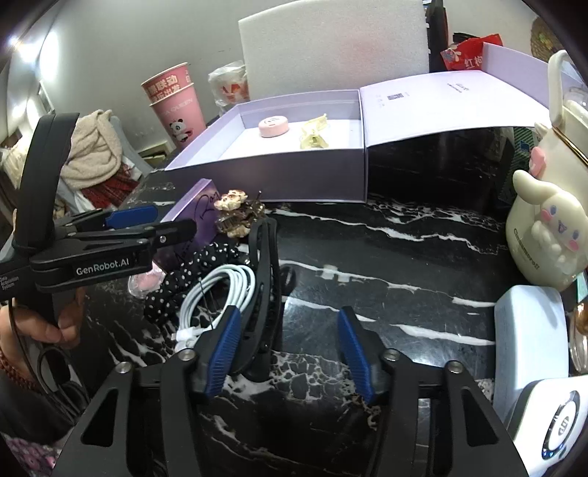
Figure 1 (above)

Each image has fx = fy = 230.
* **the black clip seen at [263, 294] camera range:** 6in.
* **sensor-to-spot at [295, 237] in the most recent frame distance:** 8in.
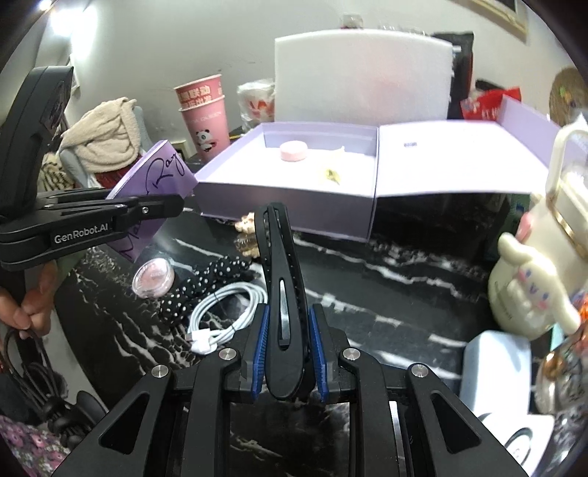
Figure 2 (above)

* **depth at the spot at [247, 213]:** 10in.
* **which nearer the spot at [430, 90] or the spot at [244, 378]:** The spot at [244, 378].
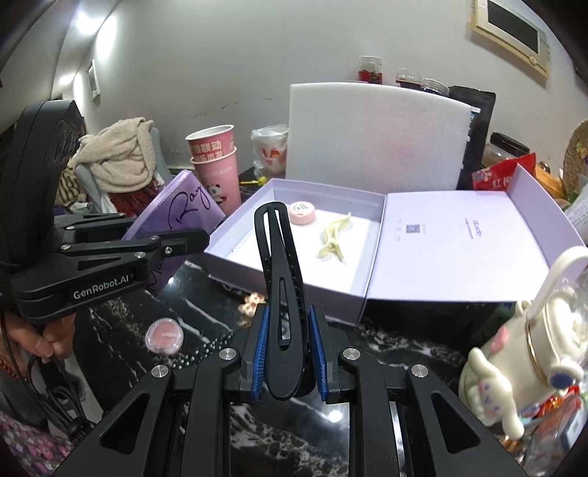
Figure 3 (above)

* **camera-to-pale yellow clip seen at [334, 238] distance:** 13in.
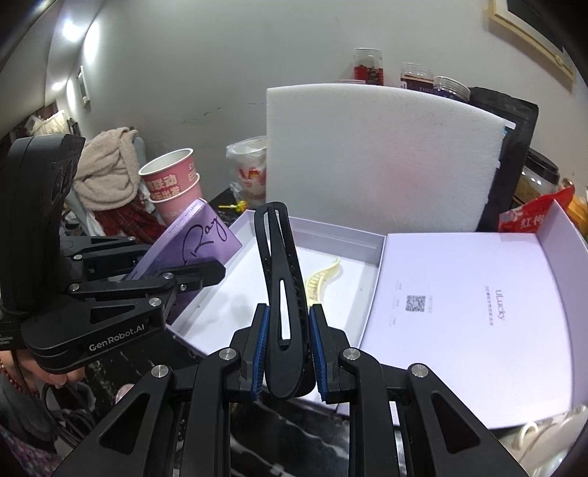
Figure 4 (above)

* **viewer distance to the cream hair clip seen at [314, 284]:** 11in.
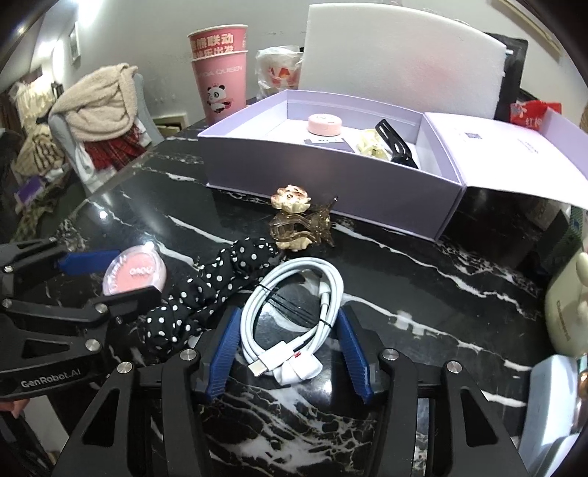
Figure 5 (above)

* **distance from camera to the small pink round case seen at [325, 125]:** 11in.
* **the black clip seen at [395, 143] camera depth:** 9in.
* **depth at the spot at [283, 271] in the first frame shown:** 7in.
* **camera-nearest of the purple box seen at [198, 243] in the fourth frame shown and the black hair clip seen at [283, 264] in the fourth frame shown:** The black hair clip.
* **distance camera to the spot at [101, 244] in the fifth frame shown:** 7in.
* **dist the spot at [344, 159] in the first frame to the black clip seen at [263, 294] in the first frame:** 5in.
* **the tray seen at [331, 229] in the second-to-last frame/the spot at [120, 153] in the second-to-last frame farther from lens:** The spot at [120, 153] in the second-to-last frame.
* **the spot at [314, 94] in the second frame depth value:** 14in.
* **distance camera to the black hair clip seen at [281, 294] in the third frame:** 5in.
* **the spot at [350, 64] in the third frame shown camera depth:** 16in.
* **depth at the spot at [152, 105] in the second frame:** 31in.
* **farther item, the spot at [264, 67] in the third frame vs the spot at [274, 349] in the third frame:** The spot at [264, 67] in the third frame.
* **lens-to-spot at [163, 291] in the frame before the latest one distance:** 5in.
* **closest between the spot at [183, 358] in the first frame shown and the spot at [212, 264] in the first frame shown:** The spot at [183, 358] in the first frame shown.
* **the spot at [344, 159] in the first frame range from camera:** 7in.
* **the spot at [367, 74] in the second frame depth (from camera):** 11in.
